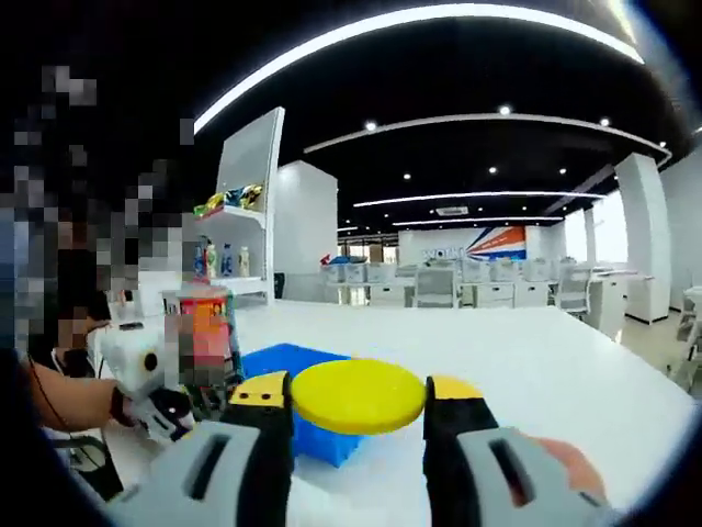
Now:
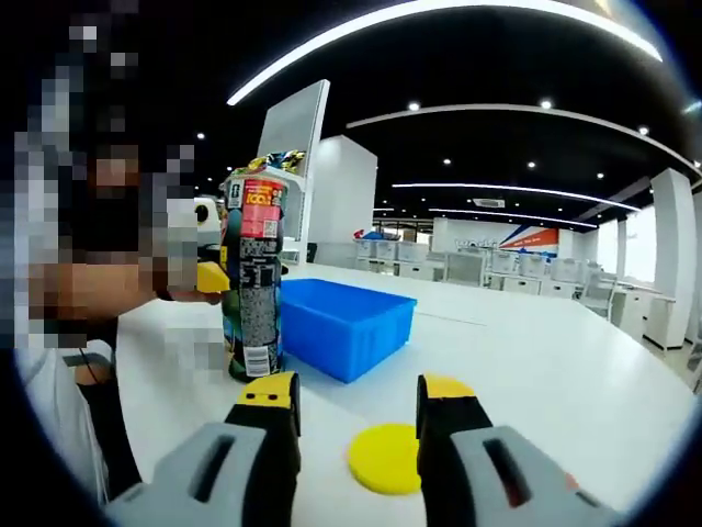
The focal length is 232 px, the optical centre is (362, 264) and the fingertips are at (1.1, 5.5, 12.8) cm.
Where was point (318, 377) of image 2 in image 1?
[306, 462]
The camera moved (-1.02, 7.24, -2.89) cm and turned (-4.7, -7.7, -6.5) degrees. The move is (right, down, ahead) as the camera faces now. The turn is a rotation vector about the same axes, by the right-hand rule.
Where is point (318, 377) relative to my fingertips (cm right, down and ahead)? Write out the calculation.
Match in image 1: (306, 462)
Lens distortion: too large to triangulate
Depth by eye ~ 23.8 cm
Right of the camera ~ -5.0 cm
Down from the camera ~ 12.8 cm
From the fingertips = (right, down, depth) - fingertips = (-5.0, 12.8, 23.8) - (1.1, 5.5, 12.8) = (-6.1, 7.3, 11.0) cm
Between the fingers? no
